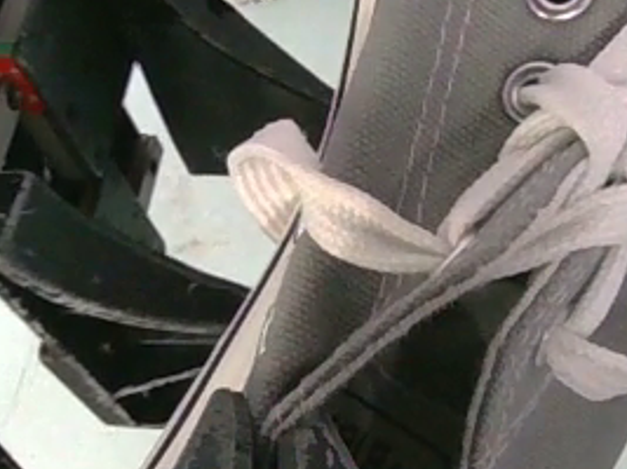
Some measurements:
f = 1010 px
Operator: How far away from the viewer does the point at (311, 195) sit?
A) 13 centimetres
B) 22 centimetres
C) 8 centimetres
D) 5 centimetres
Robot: A
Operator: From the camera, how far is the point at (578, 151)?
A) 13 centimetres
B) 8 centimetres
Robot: A
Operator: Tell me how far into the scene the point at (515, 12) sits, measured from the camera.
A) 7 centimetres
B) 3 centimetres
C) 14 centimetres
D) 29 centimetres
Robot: C
